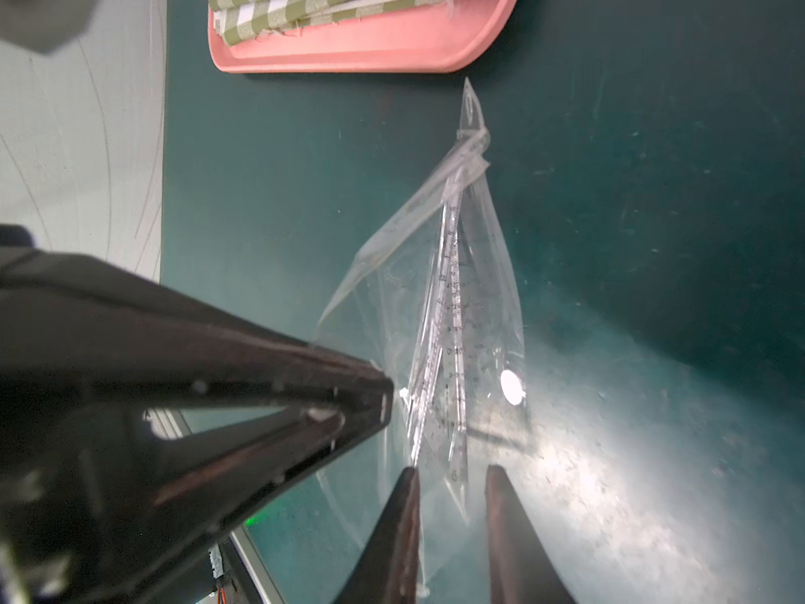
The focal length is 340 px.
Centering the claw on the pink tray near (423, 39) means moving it 1.2 centimetres to the left and 12.1 centimetres up.
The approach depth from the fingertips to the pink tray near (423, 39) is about 15.1 centimetres.
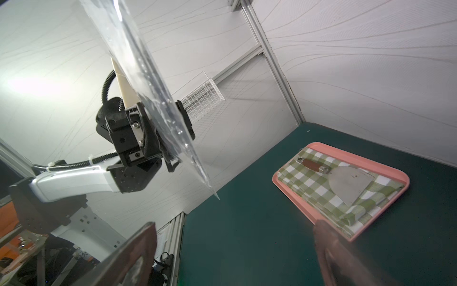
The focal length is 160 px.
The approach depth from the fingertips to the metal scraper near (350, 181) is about 25.6 centimetres.
